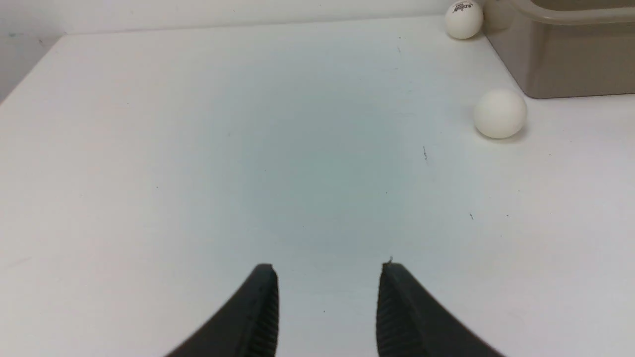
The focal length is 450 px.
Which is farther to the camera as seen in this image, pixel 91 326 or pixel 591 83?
pixel 591 83

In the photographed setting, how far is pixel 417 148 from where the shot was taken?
36.1cm

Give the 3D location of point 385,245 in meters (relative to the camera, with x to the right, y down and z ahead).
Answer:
(0.042, 0.040, 0.288)

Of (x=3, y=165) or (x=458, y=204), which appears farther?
(x=3, y=165)

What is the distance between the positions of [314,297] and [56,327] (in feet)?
0.471

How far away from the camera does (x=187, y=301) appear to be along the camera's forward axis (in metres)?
0.260

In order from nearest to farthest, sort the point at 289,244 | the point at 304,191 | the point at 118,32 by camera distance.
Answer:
the point at 289,244 < the point at 304,191 < the point at 118,32

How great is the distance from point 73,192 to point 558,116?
0.398m

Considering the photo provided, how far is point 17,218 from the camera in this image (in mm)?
310

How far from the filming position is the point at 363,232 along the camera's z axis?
0.297m

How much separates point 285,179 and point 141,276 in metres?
0.119

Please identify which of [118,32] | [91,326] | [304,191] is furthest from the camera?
[118,32]

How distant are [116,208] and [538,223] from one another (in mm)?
290

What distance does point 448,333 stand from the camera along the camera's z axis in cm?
8.2

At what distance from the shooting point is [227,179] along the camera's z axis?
1.104 feet

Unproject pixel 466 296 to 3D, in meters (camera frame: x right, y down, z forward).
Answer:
(0.085, 0.065, 0.260)

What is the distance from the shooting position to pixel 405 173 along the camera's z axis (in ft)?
1.113

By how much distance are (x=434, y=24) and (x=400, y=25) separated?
41mm

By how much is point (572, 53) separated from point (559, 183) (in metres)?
0.118

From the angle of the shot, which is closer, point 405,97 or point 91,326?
point 91,326

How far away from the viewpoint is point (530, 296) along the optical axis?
0.259m

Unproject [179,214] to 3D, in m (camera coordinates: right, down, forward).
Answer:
(-0.097, 0.021, 0.311)

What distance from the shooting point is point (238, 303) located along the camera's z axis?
0.093 metres
